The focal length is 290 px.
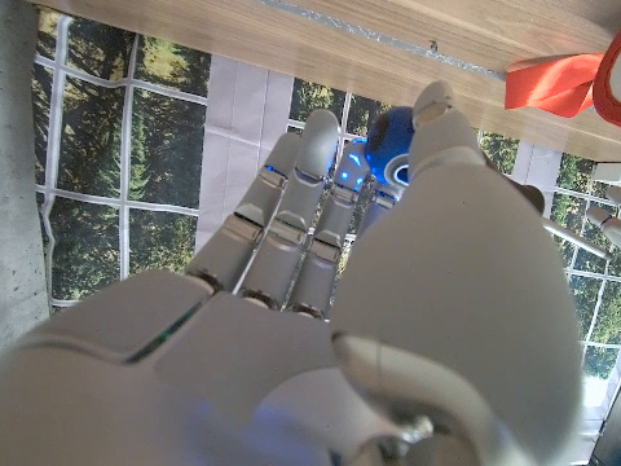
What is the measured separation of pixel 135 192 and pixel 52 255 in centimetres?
19.0

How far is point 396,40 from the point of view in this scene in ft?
1.141

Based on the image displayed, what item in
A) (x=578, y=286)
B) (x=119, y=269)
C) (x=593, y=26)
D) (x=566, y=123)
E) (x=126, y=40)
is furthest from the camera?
(x=578, y=286)

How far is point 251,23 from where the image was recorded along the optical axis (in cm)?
40.2

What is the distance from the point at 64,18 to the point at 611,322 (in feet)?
4.813

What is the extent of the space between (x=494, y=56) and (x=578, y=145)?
48.0cm

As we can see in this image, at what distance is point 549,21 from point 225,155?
1.730ft

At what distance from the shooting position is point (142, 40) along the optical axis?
557 mm

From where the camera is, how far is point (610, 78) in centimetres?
21.3

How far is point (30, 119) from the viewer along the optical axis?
0.568 meters

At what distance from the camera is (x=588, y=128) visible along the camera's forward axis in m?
0.476

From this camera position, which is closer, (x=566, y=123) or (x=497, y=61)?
(x=497, y=61)

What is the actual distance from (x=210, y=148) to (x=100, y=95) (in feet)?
0.644

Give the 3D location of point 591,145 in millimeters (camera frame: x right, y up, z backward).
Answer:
(625, 180, -571)

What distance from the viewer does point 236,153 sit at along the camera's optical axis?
60.5 centimetres

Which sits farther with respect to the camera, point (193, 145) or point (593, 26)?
point (193, 145)

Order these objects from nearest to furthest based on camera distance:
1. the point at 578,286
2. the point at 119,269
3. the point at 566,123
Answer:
1. the point at 566,123
2. the point at 119,269
3. the point at 578,286

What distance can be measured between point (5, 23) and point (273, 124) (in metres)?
0.427

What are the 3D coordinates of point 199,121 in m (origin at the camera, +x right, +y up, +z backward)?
(-0.205, 0.196, -0.584)

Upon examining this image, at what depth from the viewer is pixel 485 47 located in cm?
31.1

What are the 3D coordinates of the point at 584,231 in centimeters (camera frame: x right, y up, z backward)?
(78.1, 0.6, -72.9)

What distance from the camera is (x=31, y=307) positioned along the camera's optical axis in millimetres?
633

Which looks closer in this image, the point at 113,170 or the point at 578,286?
the point at 113,170
